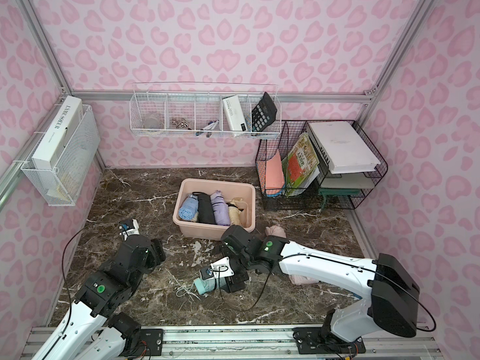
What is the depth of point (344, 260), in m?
0.486
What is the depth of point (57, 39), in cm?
82.7
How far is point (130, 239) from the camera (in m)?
0.555
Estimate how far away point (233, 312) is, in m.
0.806
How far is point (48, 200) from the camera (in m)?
0.794
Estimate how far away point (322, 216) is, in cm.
104.2
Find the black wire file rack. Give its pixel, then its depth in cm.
(338, 161), 90.3 cm
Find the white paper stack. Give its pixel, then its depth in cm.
(342, 148), 95.9 cm
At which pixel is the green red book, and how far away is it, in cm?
(300, 168), 103.6 cm
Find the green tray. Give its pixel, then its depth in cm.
(331, 185), 93.9 cm
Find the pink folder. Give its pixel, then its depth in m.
(273, 172), 1.155 m
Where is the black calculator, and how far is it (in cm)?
(264, 112), 93.1 cm
